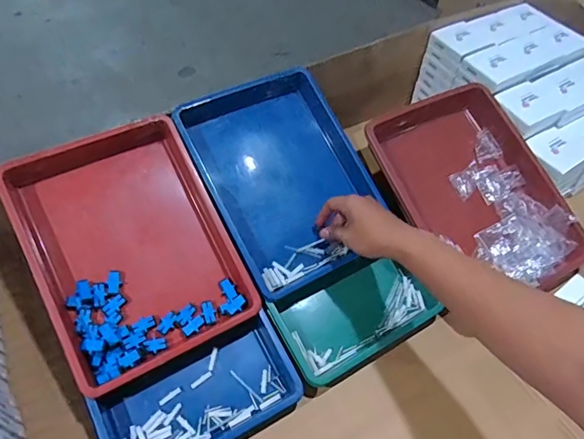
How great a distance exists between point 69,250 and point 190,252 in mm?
156

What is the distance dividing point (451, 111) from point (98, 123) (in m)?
1.646

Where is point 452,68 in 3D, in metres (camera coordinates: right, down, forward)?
(0.297, -0.279, 0.831)

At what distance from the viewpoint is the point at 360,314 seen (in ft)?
2.179

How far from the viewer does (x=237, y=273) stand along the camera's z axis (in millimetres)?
620

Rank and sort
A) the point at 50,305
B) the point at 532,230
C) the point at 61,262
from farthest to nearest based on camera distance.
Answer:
the point at 532,230 > the point at 61,262 > the point at 50,305

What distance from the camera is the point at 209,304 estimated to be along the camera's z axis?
61.4 cm

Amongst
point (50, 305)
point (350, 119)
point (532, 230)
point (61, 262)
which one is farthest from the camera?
point (350, 119)

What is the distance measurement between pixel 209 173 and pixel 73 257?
0.214 meters

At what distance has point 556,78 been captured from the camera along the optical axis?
0.808 meters

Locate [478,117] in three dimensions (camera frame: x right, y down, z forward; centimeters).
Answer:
(32.9, -17.9, 79.3)

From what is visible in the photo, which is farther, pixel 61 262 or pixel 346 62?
pixel 346 62

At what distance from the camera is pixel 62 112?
6.600 feet

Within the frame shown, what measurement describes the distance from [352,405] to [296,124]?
43.1 cm

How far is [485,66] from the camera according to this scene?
0.783m

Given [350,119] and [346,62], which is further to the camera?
[350,119]

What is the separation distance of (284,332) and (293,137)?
0.311 metres

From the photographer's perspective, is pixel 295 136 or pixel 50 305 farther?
pixel 295 136

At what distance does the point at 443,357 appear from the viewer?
0.630 m

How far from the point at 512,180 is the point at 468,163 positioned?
0.081 m

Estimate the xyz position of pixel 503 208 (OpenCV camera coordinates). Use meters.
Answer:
(0.350, -0.019, 0.746)

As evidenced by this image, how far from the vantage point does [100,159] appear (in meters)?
0.624

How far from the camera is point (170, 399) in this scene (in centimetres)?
57.7
